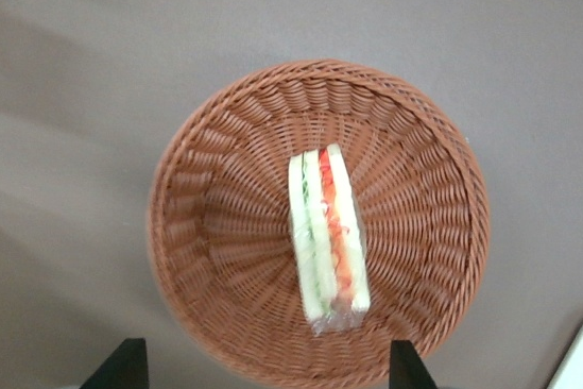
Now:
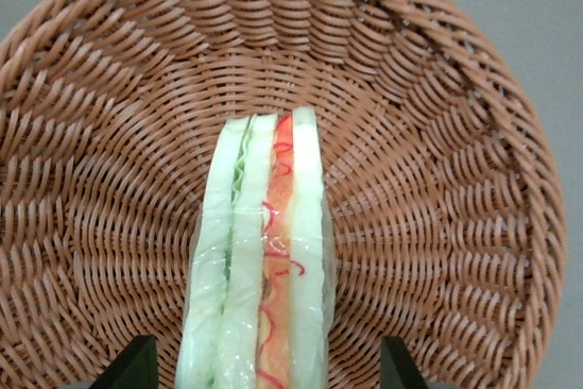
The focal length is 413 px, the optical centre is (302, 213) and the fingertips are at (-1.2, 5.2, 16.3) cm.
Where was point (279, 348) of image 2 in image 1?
[344, 265]
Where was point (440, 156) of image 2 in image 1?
[414, 155]
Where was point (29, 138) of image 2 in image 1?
[184, 186]
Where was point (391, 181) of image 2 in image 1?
[388, 175]
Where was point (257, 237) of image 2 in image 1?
[323, 218]
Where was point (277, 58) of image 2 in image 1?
[311, 116]
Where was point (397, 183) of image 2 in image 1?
[392, 175]
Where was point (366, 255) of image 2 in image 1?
[381, 219]
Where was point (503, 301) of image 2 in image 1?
[461, 232]
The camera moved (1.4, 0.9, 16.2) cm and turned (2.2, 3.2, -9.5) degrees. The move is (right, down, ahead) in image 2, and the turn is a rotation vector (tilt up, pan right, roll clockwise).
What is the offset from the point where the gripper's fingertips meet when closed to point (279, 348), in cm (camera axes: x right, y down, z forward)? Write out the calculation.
Same point in image 1: (344, 265)
Lens distortion: small
Corrected for the turn = (344, 265) rotated by (-2.2, -3.2, 9.5) degrees = (311, 285)
Shift in y = 285 − 348 = -63 px
Pixels from centre = 285 − 213 = 72 px
Depth = (focal length × move down − pixels from centre × move ahead) ÷ shift = (413 × 0.9 − 72 × 16.2) ÷ (-63) = (371.7 − 1166.4) ÷ (-63) = -794.7 ÷ (-63) = 12.6 cm
Right of the camera = (x − centre x) × depth ÷ focal length = (279 − 302) × 12.6 ÷ 413 = -0.7 cm
Down from the camera = (y − centre y) × depth ÷ focal length = (348 − 213) × 12.6 ÷ 413 = 4.1 cm
From the fingertips = (right, down, depth) − fingertips = (-0.7, 4.1, 12.6) − (-1.2, 5.2, 16.3) = (0.5, -1.1, -3.7) cm
Between the fingers? maybe
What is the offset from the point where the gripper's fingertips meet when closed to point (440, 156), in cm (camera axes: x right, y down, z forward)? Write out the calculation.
Same point in image 1: (414, 155)
Lens distortion: small
Corrected for the turn = (414, 155) rotated by (-2.2, -3.2, 9.5) degrees = (396, 189)
Shift in x = 396 − 440 = -44 px
Pixels from centre = 396 − 302 = 94 px
Depth = (focal length × move right − pixels from centre × move ahead) ÷ shift = (413 × 1.4 − 94 × 16.2) ÷ (-44) = (578.2 − 1522.8) ÷ (-44) = -944.6 ÷ (-44) = 21.5 cm
Right of the camera = (x − centre x) × depth ÷ focal length = (440 − 302) × 21.5 ÷ 413 = 7.2 cm
Down from the camera = (y − centre y) × depth ÷ focal length = (156 − 213) × 21.5 ÷ 413 = -3.0 cm
From the fingertips = (right, down, depth) − fingertips = (7.2, -3.0, 21.5) − (-1.2, 5.2, 16.3) = (8.4, -8.2, 5.2) cm
Between the fingers? no
